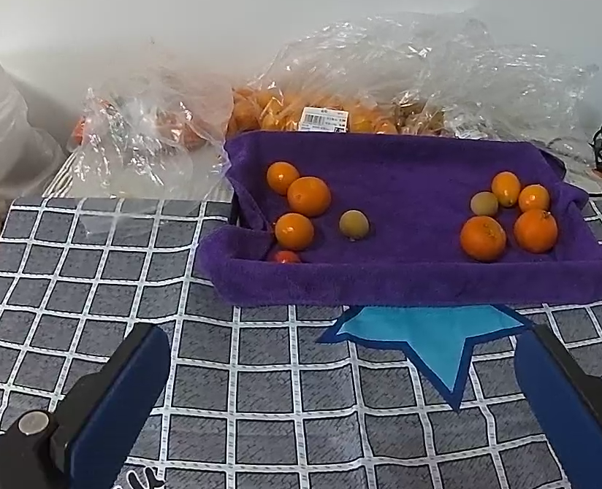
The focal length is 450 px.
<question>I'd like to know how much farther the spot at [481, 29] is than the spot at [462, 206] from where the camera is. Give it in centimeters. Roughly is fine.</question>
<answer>Just about 9cm.</answer>
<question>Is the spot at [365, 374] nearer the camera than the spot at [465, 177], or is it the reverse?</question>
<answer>Looks like the spot at [365, 374].</answer>
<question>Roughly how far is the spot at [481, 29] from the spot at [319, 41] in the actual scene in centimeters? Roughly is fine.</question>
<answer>Around 23cm, point to point.</answer>
